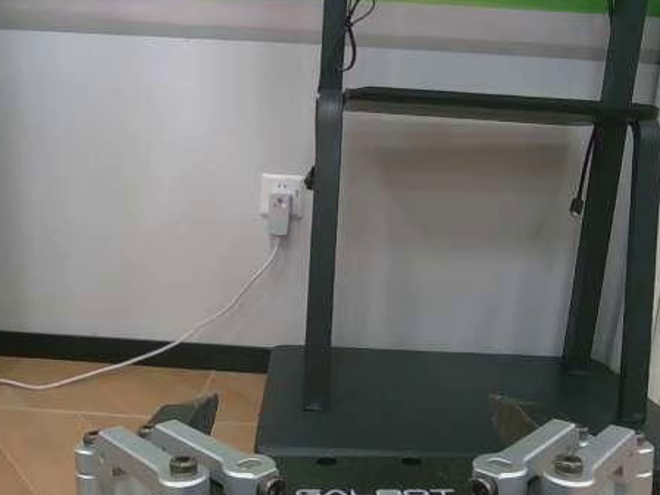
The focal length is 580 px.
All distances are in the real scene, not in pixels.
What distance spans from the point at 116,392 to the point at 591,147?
1.03 m

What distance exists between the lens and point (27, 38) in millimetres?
1153

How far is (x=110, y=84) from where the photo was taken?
1.17 m

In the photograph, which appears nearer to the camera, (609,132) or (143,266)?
(609,132)

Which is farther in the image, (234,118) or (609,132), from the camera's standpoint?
(234,118)

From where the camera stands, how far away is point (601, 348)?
3.995 ft

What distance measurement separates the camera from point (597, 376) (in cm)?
112.3

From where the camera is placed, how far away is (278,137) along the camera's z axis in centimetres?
118.3

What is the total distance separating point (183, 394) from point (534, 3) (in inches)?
40.71

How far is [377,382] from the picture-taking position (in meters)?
1.04

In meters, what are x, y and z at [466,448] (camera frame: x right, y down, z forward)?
(0.200, 0.295, 0.829)

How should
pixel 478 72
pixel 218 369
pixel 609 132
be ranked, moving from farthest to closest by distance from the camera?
1. pixel 218 369
2. pixel 478 72
3. pixel 609 132

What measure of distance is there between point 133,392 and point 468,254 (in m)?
0.74

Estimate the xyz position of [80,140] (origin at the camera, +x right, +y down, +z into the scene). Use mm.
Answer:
(-513, -220, 1188)

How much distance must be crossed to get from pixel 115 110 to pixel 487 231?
31.60 inches

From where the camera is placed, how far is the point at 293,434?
0.84 meters

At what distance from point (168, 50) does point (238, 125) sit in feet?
0.65

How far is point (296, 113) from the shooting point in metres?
1.17

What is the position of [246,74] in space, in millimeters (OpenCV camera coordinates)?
(-167, -344, 1162)

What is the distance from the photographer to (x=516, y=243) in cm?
121.6

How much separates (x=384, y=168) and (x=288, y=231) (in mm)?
236

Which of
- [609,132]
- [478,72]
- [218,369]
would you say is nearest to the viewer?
[609,132]
